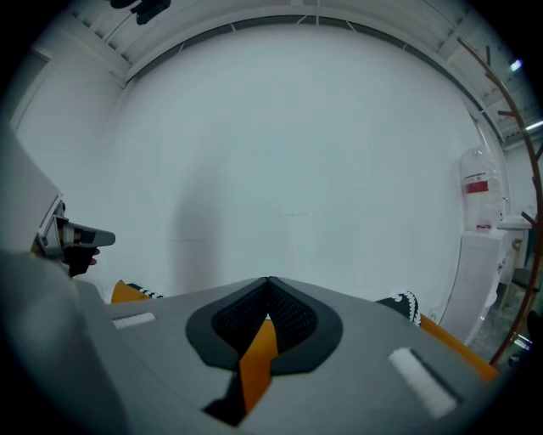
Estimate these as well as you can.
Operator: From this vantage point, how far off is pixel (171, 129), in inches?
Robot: It's 18.8 in away.
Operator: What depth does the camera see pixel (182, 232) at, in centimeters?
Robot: The depth is 45.6 cm.
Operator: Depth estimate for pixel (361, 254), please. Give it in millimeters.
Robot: 380 mm.
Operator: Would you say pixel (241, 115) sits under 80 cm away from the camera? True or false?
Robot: True.
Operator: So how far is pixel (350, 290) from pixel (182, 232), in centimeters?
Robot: It's about 68.1 cm.
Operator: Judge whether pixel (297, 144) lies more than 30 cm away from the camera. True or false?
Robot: True.
